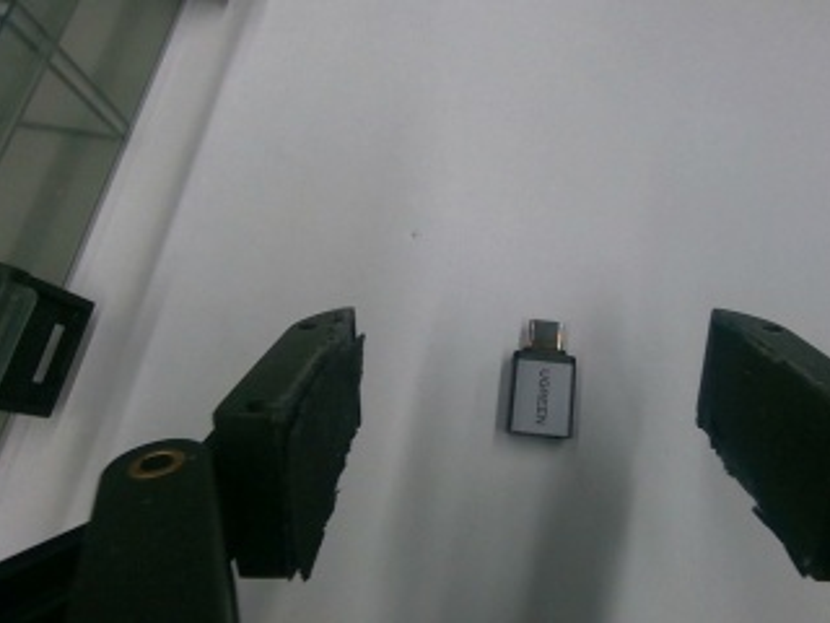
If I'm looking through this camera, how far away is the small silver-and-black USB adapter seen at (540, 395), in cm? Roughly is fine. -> 13 centimeters
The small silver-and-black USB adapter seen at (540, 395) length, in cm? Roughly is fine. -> 3 centimeters
